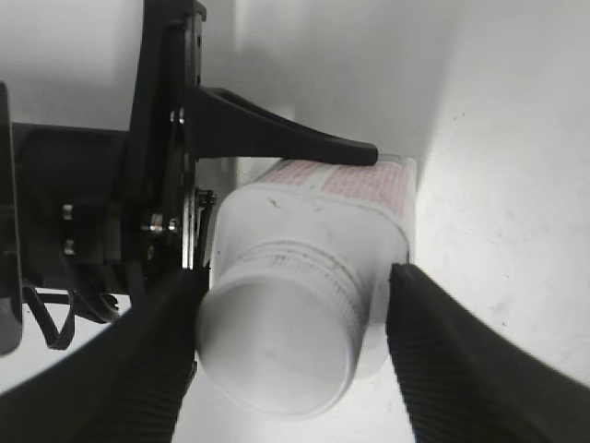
[request] Please report the distance between the lens and the spot at (447, 348). Tell me briefly.
[reply] Roughly 8.1 centimetres.
[request] Please report the distance between the lens and the spot at (243, 141). Tell me briefly.
[reply] Roughly 15.4 centimetres.
[request] Please report the distance between the lens and the spot at (345, 34). Tell me briefly.
[reply] Roughly 19.5 centimetres.
